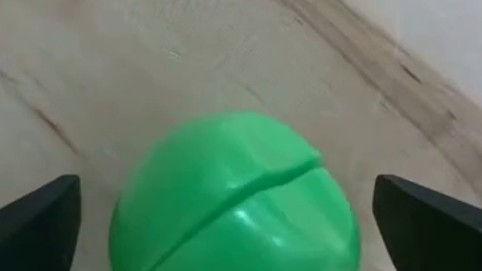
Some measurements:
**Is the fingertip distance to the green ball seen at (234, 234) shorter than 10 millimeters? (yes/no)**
no

